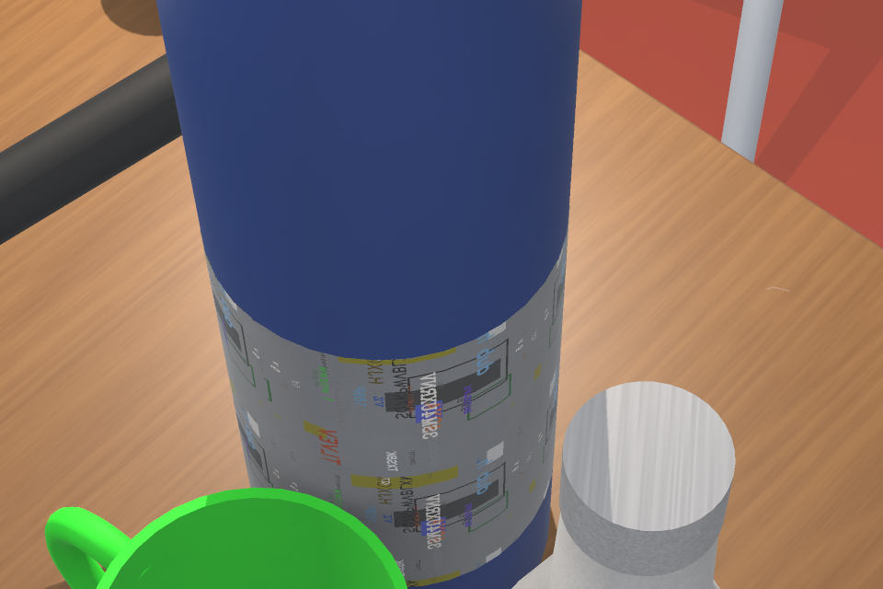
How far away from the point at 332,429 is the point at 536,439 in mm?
65

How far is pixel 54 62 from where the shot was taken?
703 mm

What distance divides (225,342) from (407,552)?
8.0cm

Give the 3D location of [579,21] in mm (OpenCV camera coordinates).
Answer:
(28, -56, 403)

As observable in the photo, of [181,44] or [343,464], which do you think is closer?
[181,44]

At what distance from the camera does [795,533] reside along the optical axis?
592 millimetres

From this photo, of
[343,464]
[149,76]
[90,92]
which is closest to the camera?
[343,464]

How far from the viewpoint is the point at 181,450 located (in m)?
0.612

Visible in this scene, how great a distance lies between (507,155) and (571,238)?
25.7 centimetres

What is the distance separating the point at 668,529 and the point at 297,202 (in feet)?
0.366

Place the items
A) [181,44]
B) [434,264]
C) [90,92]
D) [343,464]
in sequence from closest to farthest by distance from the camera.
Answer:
1. [181,44]
2. [434,264]
3. [343,464]
4. [90,92]

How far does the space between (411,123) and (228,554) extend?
0.185 meters

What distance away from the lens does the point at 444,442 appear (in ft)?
1.574

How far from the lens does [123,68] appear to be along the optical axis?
0.701 m

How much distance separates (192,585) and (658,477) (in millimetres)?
223

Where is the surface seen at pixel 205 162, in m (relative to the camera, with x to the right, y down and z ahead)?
(-0.050, -0.028, 0.415)

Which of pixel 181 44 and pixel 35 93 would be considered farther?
pixel 35 93

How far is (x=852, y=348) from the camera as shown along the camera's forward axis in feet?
2.066

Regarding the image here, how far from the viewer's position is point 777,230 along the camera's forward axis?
656 mm

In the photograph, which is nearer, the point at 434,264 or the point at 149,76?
the point at 434,264

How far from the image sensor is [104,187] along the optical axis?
671mm

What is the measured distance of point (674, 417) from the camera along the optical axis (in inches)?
13.68

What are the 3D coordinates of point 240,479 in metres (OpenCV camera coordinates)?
(-0.062, 0.057, 0.606)
